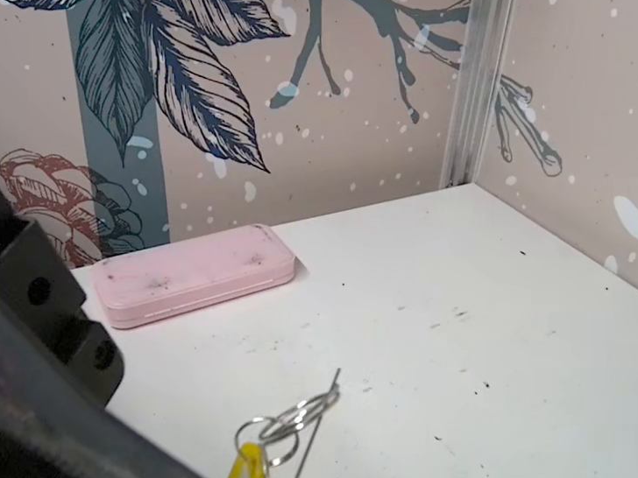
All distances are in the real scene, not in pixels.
Question: need distance the spot at pixel 197,66 to the spot at pixel 27,279
Reply in plain English.
Answer: The real-world distance between the spot at pixel 197,66 and the spot at pixel 27,279 is approximately 578 mm.

Question: need distance the spot at pixel 357,41 to the spot at pixel 213,383
Reply in plain English.
Answer: The real-world distance between the spot at pixel 357,41 and the spot at pixel 213,383 is approximately 466 mm.

Question: need distance the spot at pixel 410,105 to the spot at pixel 375,13
Reply in plain English.
Answer: The real-world distance between the spot at pixel 410,105 and the spot at pixel 375,13 is approximately 138 mm.

Question: The spot at pixel 197,66 is how far from the camera? Reply in plain English.
Answer: The depth of the spot at pixel 197,66 is 689 mm.

Question: Report the depth value at the spot at pixel 213,383. Reply in plain English.
Answer: Relative to the camera, the spot at pixel 213,383 sits at a depth of 509 mm.

